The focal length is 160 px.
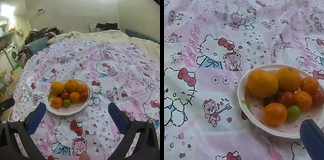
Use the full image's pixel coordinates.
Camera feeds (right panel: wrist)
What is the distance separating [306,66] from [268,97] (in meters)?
0.165

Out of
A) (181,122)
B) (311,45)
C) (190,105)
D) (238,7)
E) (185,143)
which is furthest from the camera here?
(238,7)

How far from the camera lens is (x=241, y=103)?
0.291m

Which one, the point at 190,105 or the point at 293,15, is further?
the point at 293,15

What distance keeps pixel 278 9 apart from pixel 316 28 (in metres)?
0.160

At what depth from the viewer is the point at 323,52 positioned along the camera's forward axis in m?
0.459

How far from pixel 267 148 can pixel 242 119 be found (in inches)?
2.70

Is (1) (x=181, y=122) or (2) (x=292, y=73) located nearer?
(1) (x=181, y=122)

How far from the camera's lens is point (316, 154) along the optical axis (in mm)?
82

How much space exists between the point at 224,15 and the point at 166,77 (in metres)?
0.289

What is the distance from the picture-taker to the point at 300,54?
17.21 inches

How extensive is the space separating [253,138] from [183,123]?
122mm

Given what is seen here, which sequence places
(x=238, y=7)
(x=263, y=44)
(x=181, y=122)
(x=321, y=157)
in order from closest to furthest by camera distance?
(x=321, y=157)
(x=181, y=122)
(x=263, y=44)
(x=238, y=7)

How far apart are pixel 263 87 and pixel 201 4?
1.373 ft

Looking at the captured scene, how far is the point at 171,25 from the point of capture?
0.421 meters

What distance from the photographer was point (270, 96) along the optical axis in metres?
0.313

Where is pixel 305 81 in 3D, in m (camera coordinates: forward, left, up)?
(0.333, -0.133, -0.004)

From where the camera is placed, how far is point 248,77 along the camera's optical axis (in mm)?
318

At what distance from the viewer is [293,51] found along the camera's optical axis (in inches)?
17.52

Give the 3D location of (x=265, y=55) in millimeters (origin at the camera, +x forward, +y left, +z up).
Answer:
(406, -56, 61)

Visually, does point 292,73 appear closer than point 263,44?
Yes

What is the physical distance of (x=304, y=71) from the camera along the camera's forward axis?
373mm

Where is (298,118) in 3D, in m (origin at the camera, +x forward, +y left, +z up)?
(0.304, -0.111, -0.078)
